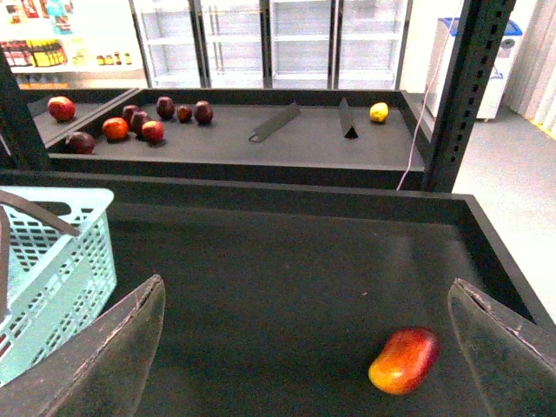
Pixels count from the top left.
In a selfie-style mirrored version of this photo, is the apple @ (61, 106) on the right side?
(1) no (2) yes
2
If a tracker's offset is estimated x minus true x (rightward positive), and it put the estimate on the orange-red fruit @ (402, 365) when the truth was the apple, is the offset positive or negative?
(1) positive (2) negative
1
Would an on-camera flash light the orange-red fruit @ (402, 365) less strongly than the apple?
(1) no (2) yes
1
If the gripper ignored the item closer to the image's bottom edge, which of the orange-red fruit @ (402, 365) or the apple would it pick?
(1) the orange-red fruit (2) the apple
2
